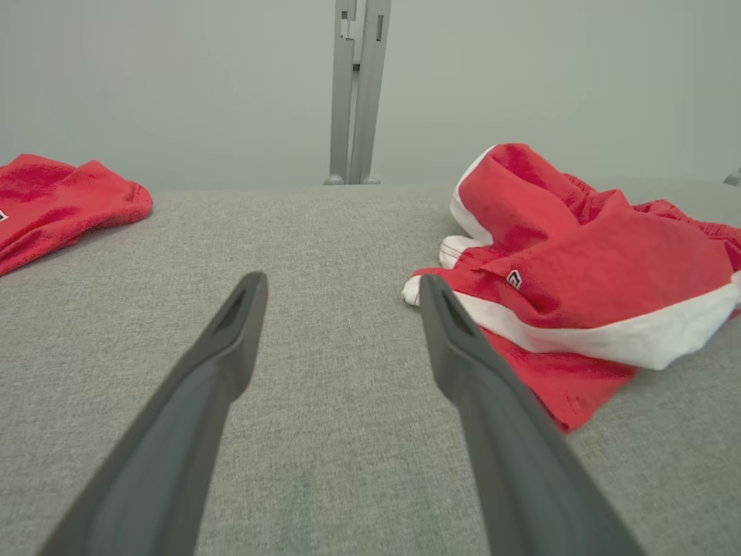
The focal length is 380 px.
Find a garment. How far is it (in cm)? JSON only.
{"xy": [598, 281], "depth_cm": 18.2}
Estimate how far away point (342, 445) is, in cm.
16.9
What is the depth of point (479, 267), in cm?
23.1
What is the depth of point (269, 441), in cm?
17.0
